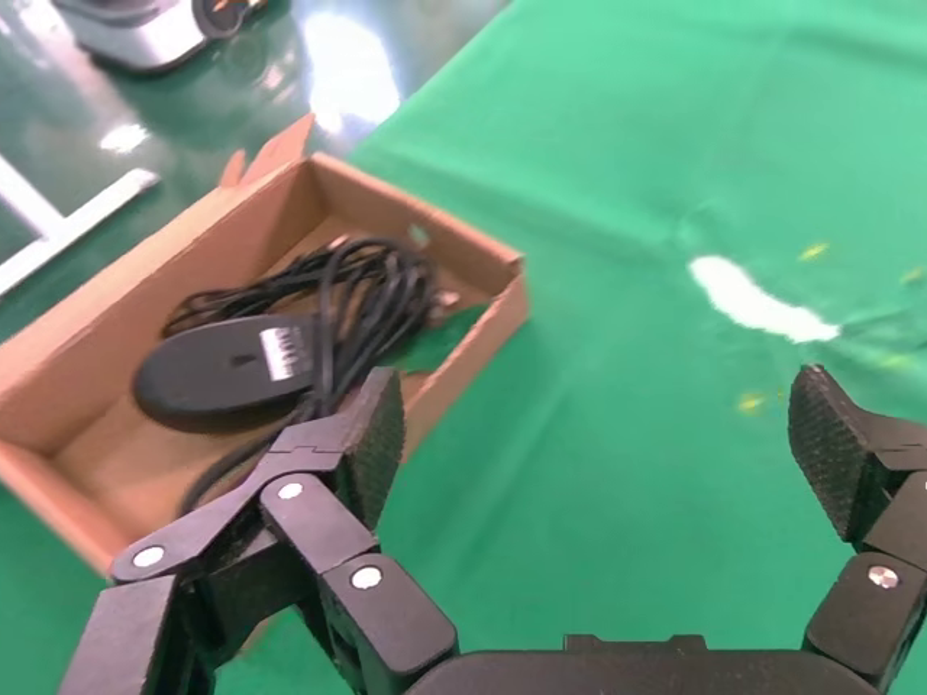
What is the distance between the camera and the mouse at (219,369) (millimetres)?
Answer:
around 336 millimetres
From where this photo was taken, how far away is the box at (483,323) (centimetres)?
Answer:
around 34.2 centimetres
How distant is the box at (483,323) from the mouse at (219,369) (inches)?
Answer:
around 5.6 inches
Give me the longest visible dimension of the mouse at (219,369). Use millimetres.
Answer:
around 91 millimetres
